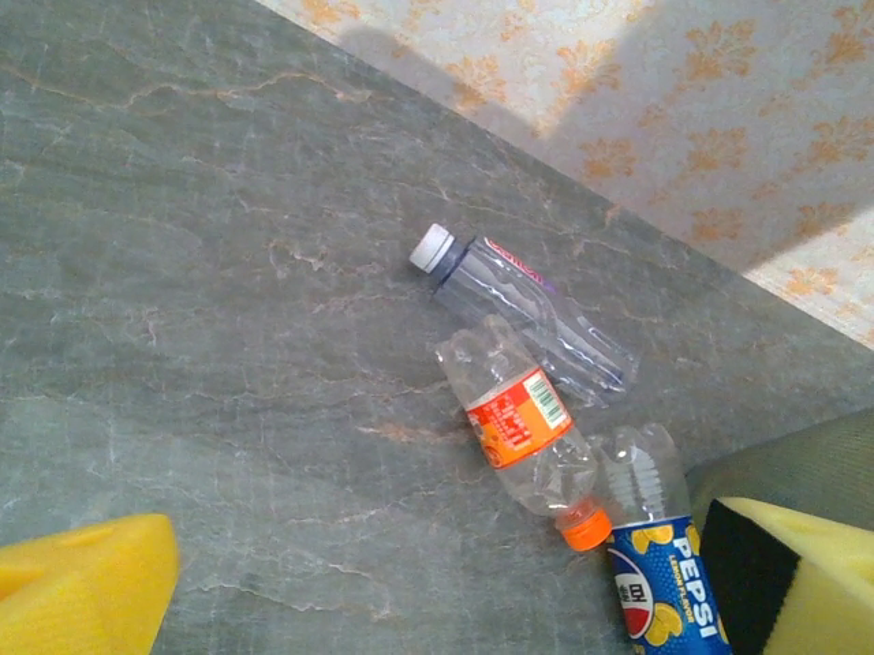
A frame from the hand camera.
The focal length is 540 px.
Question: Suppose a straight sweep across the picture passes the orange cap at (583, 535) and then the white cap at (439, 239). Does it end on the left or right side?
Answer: left

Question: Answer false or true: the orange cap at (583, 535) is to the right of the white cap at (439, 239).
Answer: true

